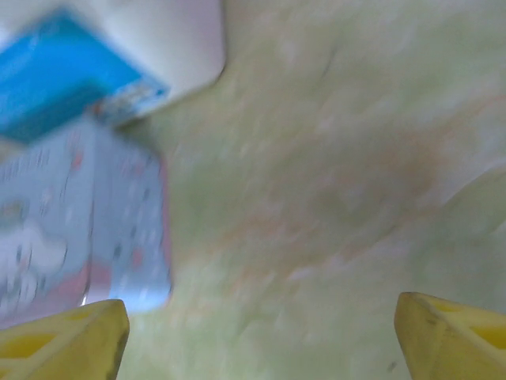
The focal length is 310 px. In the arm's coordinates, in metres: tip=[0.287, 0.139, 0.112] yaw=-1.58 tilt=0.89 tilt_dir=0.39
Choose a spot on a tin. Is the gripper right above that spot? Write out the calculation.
Tin: pixel (79, 221)
Going straight down, the gripper lands at: (336, 308)
Error right in the picture ~ -0.129 m
Error up in the picture ~ 0.051 m
Picture right, in the arm's axes = (cos(yaw), sin(yaw)) = (cos(-1.58), sin(-1.58)) = (-0.009, -1.000)
Picture up, in the arm's axes = (-sin(yaw), cos(yaw)) = (1.000, -0.009)
Move = error right * picture right + error up * picture up = -0.129 * (-0.009, -1.000) + 0.051 * (1.000, -0.009) = (0.052, 0.129) m
New position = tip + move = (0.287, 0.139) + (0.052, 0.129) = (0.339, 0.268) m
Distance to move = sqrt(0.052**2 + 0.129**2) = 0.139 m
Lined up (within 0.02 m)? 0.139 >= 0.02, so no
